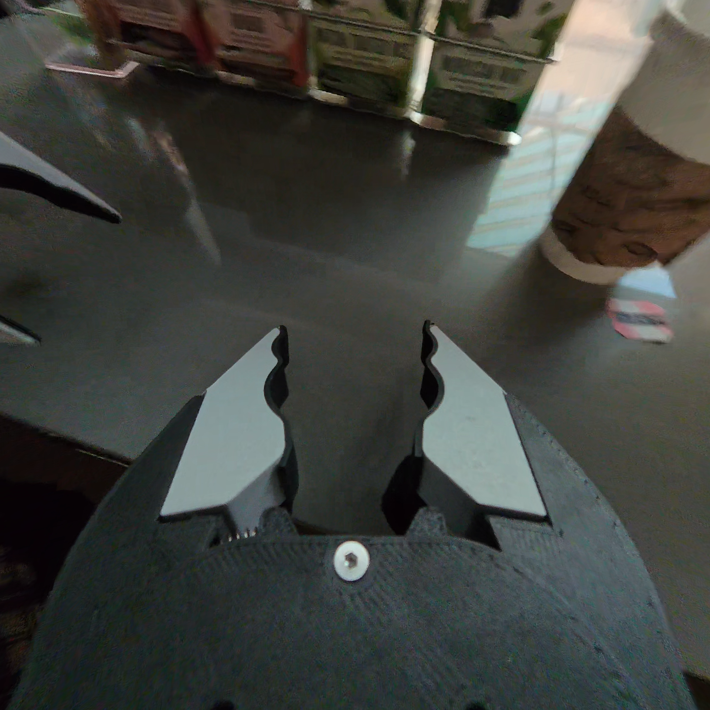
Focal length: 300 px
Report the depth difference of the spot at [313, 167] with respect to the spot at [288, 328]. about 6.5 cm
Tell me which of the spot at [379, 317] and the spot at [325, 82] sits nearer to the lens. the spot at [379, 317]
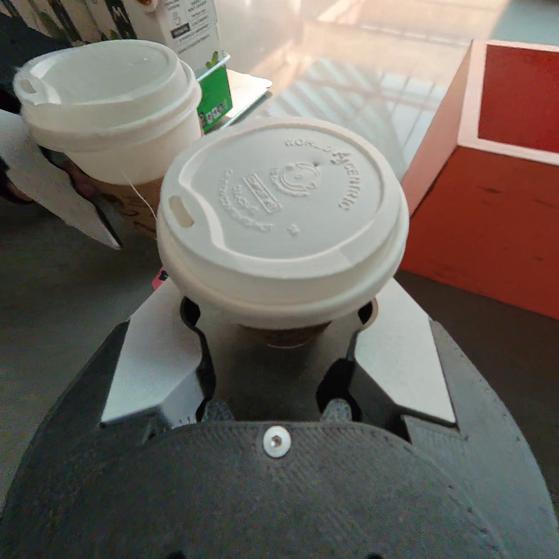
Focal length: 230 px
Report the depth difference of the spot at [295, 192] with respect to the spot at [33, 555]. about 3.8 cm
Tell me which of the spot at [59, 8] and the spot at [468, 58] sits nearer to the lens. the spot at [468, 58]
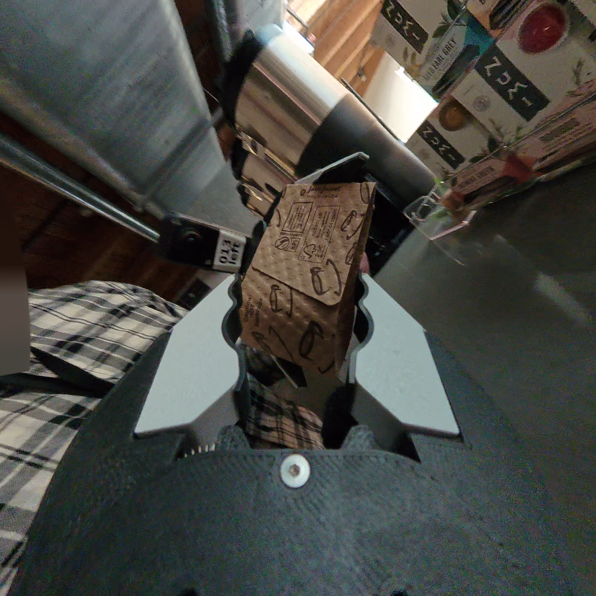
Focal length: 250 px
Report the depth difference of the spot at [57, 172] with respect to the spot at [457, 395]. about 146.2 cm
Tell me which of the spot at [268, 191] and the spot at [271, 328] sits nearer to the lens. the spot at [271, 328]
